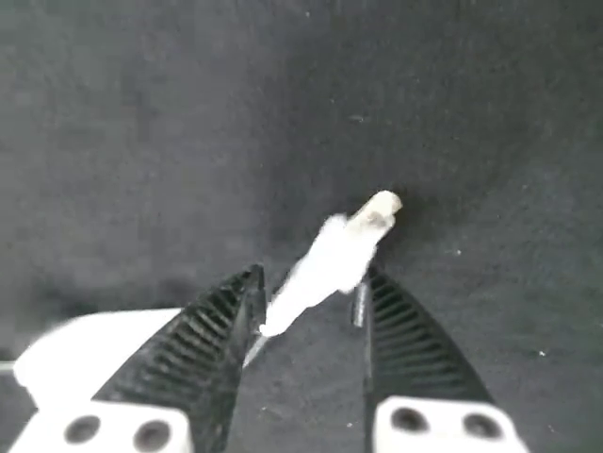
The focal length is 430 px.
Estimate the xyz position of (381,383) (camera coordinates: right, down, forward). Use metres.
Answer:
(0.017, 0.032, 0.085)

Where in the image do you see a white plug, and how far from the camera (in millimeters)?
(330, 260), 123 millimeters

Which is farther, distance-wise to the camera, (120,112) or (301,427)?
(301,427)

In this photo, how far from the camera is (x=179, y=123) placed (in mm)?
113

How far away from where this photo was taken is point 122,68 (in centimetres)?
10.8

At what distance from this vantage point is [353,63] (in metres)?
0.104

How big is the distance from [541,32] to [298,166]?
0.065 metres

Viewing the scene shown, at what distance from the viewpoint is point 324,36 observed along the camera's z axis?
0.101 m

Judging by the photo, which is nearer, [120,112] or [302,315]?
[120,112]

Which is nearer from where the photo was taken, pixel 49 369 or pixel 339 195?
pixel 339 195

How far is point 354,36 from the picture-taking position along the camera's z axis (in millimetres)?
101

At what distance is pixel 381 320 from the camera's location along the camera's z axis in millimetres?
103

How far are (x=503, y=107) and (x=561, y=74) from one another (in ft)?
0.047

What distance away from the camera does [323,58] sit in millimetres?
103

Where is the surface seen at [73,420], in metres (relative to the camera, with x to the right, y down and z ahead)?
(-0.039, 0.035, 0.075)

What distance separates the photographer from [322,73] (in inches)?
4.14

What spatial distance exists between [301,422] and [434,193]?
0.328 feet
